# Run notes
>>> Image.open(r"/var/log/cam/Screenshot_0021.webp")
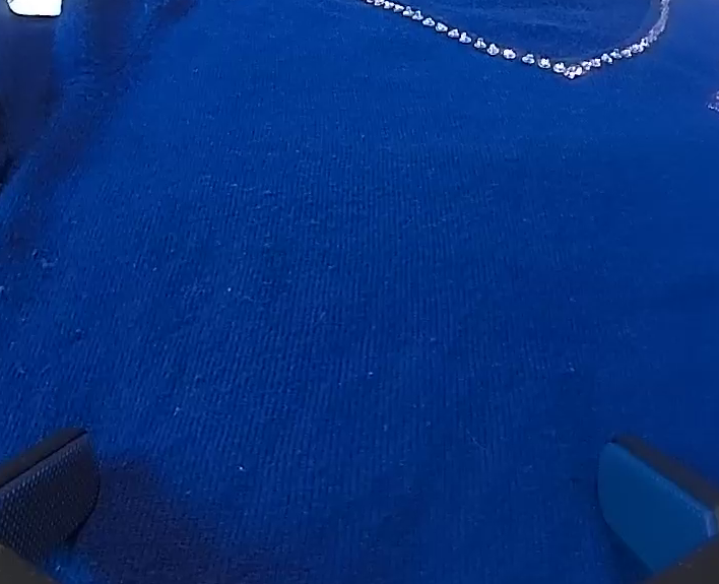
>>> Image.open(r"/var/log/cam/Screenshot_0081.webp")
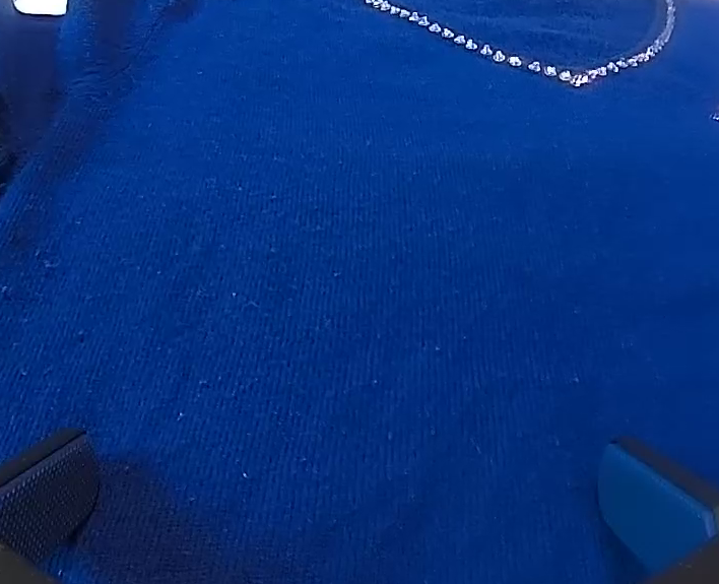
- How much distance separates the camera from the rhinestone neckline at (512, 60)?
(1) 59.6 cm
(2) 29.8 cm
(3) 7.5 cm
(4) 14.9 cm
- (2) 29.8 cm
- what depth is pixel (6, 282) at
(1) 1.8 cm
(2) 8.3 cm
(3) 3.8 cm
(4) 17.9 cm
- (4) 17.9 cm
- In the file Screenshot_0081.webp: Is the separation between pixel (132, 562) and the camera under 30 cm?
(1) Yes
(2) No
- (1) Yes
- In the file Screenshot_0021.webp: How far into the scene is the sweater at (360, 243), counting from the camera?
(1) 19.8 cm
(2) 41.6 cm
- (1) 19.8 cm
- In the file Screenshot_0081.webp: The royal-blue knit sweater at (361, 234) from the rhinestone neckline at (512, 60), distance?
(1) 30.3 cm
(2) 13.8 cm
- (2) 13.8 cm
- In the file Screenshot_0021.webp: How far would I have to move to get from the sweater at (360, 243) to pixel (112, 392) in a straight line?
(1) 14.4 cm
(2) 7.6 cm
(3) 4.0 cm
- (2) 7.6 cm
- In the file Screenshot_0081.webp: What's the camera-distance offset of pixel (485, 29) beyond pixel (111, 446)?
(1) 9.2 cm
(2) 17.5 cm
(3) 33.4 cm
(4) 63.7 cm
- (2) 17.5 cm
